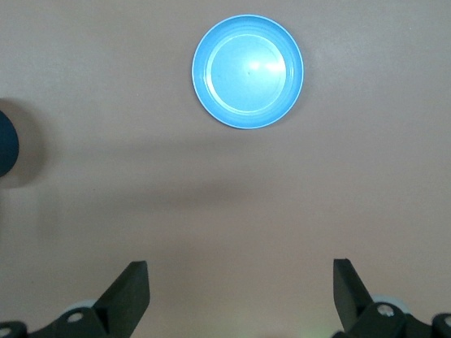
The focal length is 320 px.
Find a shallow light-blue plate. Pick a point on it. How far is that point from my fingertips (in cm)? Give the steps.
Where the fingertips would meet: at (241, 265), depth ~ 16.4 cm
Shallow light-blue plate: at (248, 63), depth ~ 56.4 cm
Ahead = object depth - fingertip depth = 56.4 - 16.4 = 40.0 cm
Right of the fingertips ~ -1.4 cm
Down from the fingertips ~ -21.6 cm
Straight-line distance = sqrt(ahead**2 + right**2 + down**2) = sqrt(40.0**2 + (-1.4)**2 + (-21.6)**2) = 45.5 cm
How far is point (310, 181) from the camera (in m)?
0.611
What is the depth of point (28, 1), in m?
0.557
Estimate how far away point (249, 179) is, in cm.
61.2
